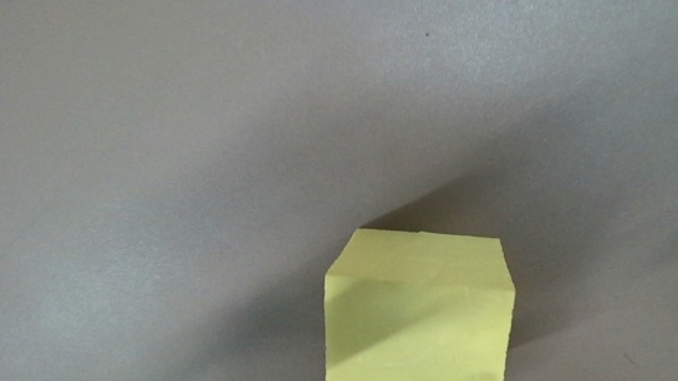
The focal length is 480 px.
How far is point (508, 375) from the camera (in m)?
0.228
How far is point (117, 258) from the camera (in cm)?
23.3
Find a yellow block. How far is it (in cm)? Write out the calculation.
Pixel: (418, 303)
Edge pixels: (326, 320), (506, 343)
Apparent size = √((506 − 326)² + (343 − 320)²) = 181 px
Physical size ≈ 6.2 cm
Distance from the camera = focal length × physical size ÷ apparent size = 480 × 6.2 ÷ 181 = 16.4 cm
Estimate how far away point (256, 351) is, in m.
0.238
